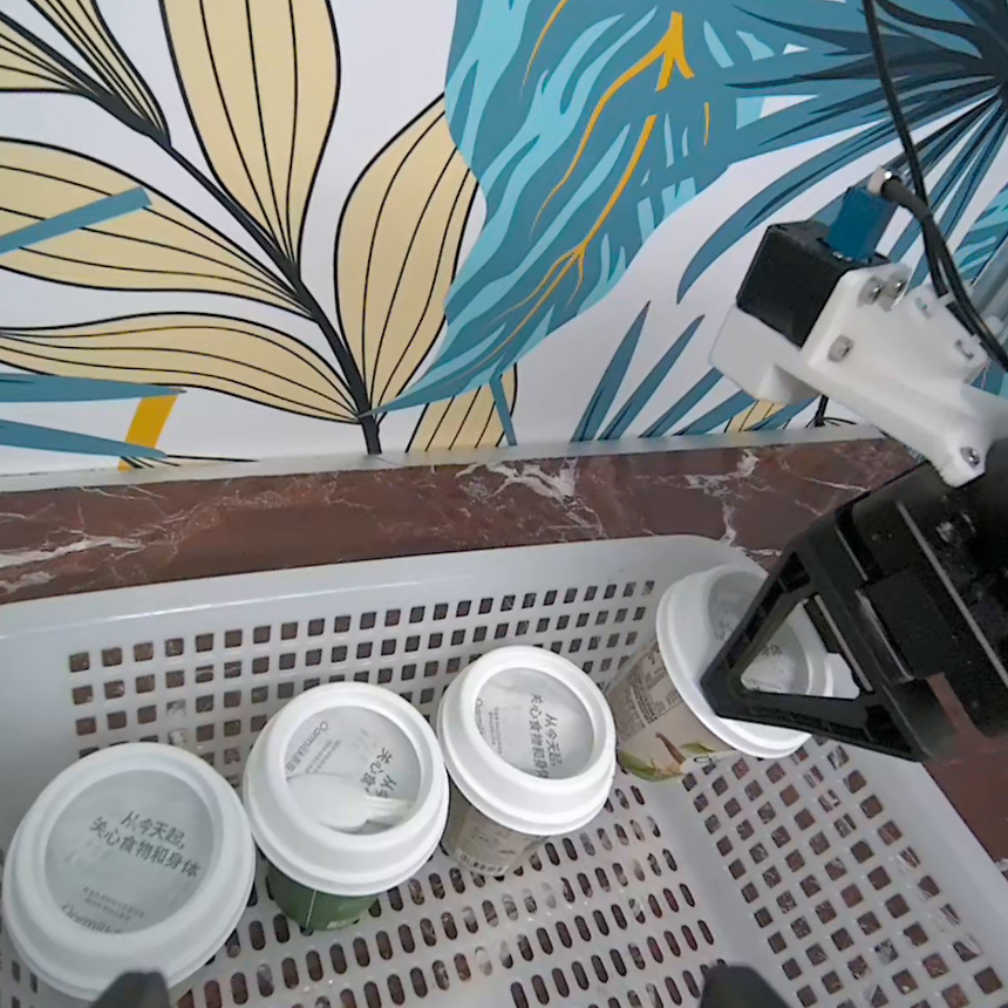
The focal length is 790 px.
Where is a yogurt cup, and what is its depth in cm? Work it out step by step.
Pixel: (523, 720)
Edges: (447, 764), (614, 756)
Size in pixels = √((614 - 447)² + (764 - 756)²) = 167 px
True size ≈ 6.5 cm
Distance = focal length · true size / size in pixels = 790 · 6.5 / 167 = 30.7 cm
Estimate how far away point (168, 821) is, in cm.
25.4
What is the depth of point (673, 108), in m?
0.465
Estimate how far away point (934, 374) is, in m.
0.236
